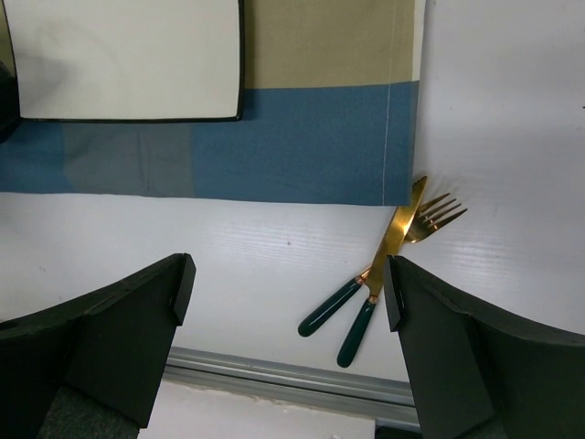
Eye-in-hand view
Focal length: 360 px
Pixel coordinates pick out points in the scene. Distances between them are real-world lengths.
point column 200, row 209 to point column 157, row 290 dist:
0.22 metres
point column 157, row 290 compared to point column 275, row 180, nearer:
point column 157, row 290
real distance point column 91, row 199 to point column 204, row 320:
0.17 metres
